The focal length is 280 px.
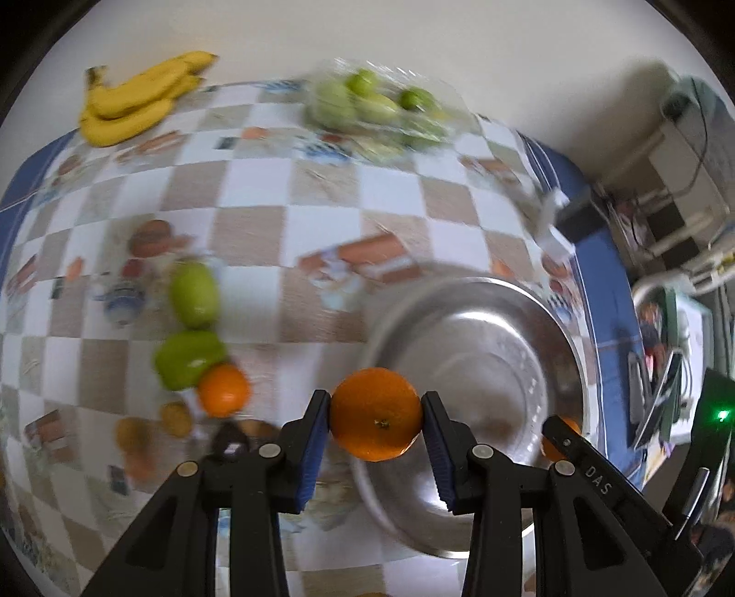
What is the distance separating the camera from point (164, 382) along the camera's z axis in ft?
0.485

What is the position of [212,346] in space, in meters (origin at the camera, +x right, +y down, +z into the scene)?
(-0.105, 0.015, 0.163)

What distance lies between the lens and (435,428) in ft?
0.310

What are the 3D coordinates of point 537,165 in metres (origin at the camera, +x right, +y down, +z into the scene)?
(0.279, -0.268, 0.363)

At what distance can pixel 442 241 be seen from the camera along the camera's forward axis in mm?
259

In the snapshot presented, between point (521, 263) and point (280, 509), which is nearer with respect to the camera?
point (280, 509)

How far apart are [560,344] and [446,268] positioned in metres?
0.138

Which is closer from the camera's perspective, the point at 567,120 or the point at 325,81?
the point at 325,81

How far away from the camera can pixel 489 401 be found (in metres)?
0.228

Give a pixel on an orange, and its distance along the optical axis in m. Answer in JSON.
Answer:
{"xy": [375, 414], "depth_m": 0.106}

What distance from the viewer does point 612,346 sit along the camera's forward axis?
0.297 metres

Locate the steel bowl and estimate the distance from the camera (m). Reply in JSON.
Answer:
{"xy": [482, 322], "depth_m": 0.243}

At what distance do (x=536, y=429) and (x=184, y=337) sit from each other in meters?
0.312

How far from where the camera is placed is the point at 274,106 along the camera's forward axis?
265mm

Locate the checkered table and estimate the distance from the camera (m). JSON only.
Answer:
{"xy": [257, 193], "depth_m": 0.226}

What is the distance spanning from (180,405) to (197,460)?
4.5 cm

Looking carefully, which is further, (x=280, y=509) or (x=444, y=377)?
(x=444, y=377)

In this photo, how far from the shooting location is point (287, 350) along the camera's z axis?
0.200 meters

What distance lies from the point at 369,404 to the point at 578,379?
0.239m

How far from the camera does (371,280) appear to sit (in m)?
0.230
